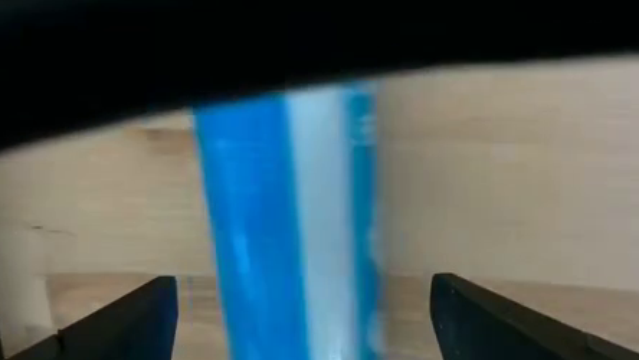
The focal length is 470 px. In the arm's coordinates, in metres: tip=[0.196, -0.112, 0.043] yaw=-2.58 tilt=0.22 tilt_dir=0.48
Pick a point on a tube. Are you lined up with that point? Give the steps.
Tube: pixel (284, 244)
Going straight down, the gripper lands at: (317, 267)
Error right in the picture ≈ -0.010 m
Error up in the picture ≈ 0.005 m
Picture right, in the arm's axes = (cos(yaw), sin(yaw)) = (cos(-2.58), sin(-2.58)) = (-0.846, -0.533)
Picture up, in the arm's axes = (-sin(yaw), cos(yaw)) = (0.533, -0.846)
Move = error right × picture right + error up × picture up = -0.010 × (-0.846, -0.533) + 0.005 × (0.533, -0.846) = (0.011, 0.001) m
Goal = tip + move = (0.196, -0.112) + (0.011, 0.001) = (0.207, -0.111) m
Distance to move = √(0.011² + 0.001²) = 0.011 m
Lined up (within 0.02 m)? 0.011 < 0.02, so yes
